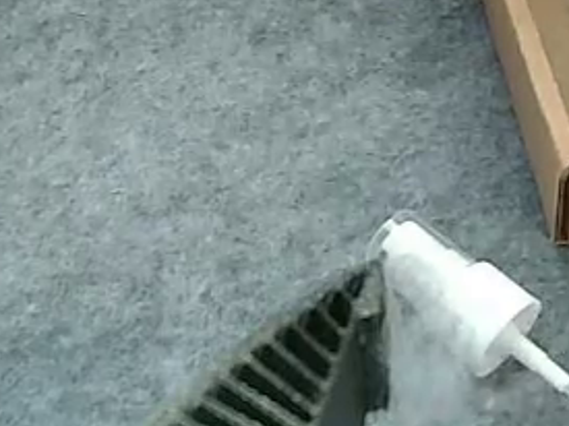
Q1. How far back from the lens is pixel x=183, y=253? (in cm) Round it. Use a full sentence.
A1. Measured from the camera, pixel x=183, y=253 is 25 centimeters away.

Q2. Depth estimate for pixel x=108, y=135, please. (in cm) Round it. Use a full sentence.
A2. The depth of pixel x=108, y=135 is 28 centimeters.

Q3. Please give distance of pixel x=470, y=333 from pixel x=183, y=253. (in cm) Round it. Use a full sentence.
A3. The Euclidean distance from pixel x=470, y=333 to pixel x=183, y=253 measures 8 centimeters.

Q4. quick check: pixel x=470, y=333 or pixel x=1, y=406 closer to cam? Use a full sentence.
A4. Checking pixel x=470, y=333 against pixel x=1, y=406, the one with less depth is pixel x=470, y=333.

Q5. Camera distance of pixel x=404, y=354? (in cm) Round it. Use a full sentence.
A5. The camera sees pixel x=404, y=354 at a depth of 23 centimeters.

